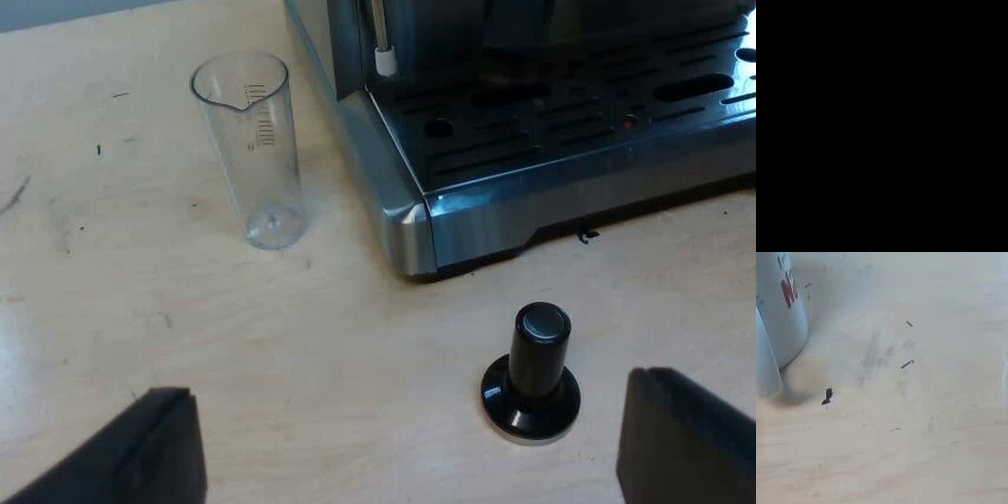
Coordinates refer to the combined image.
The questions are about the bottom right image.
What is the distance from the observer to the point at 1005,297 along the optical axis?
1.579 ft

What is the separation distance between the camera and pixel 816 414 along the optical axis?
43.5 cm

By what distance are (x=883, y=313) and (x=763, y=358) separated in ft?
0.40

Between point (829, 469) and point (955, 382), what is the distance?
9.8 centimetres

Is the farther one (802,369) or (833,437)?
(802,369)

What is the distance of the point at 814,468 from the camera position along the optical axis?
0.41 metres

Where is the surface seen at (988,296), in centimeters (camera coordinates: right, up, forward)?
(7.4, 5.7, 48.4)

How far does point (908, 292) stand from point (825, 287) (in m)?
0.06

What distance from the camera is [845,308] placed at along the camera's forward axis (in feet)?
1.62

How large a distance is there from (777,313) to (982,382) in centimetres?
13.6

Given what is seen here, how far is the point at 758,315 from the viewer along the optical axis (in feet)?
1.26

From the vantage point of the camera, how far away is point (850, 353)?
18.32 inches

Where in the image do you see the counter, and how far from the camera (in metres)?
(948,419), 0.419 metres

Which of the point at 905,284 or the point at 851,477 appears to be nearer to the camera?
the point at 851,477

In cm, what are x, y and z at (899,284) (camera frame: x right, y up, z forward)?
(1.3, 6.8, 50.4)

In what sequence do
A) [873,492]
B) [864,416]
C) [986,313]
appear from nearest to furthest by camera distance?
[873,492], [864,416], [986,313]

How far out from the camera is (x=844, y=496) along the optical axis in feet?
1.29

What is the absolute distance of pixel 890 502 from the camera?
0.39 meters
